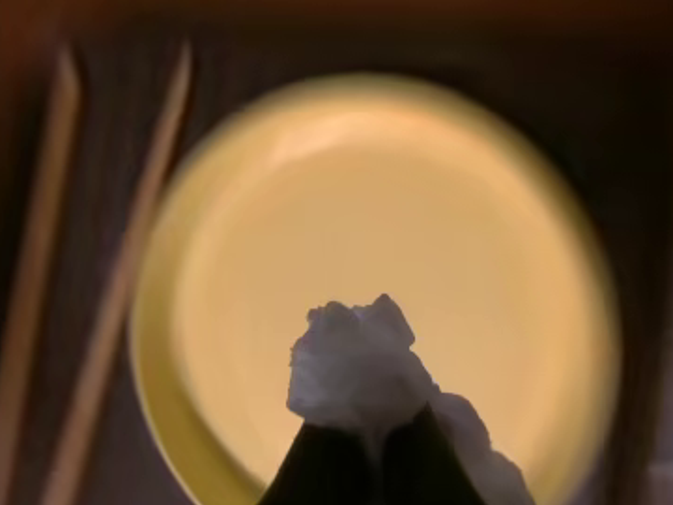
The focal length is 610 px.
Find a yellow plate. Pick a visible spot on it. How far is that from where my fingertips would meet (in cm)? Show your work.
Where the fingertips would meet: at (357, 429), depth ≈ 9.5 cm
Yellow plate: at (361, 191), depth ≈ 25.2 cm
Ahead = object depth − fingertip depth = 25.2 − 9.5 = 15.7 cm
Right of the fingertips ≈ 0.1 cm
Down from the fingertips ≈ -4.1 cm
Total distance = √(ahead² + right² + down²) = √(15.7² + 0.1² + (-4.1)²) = 16.2 cm
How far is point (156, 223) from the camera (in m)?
0.262
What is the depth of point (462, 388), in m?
0.234
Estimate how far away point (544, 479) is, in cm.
21.1
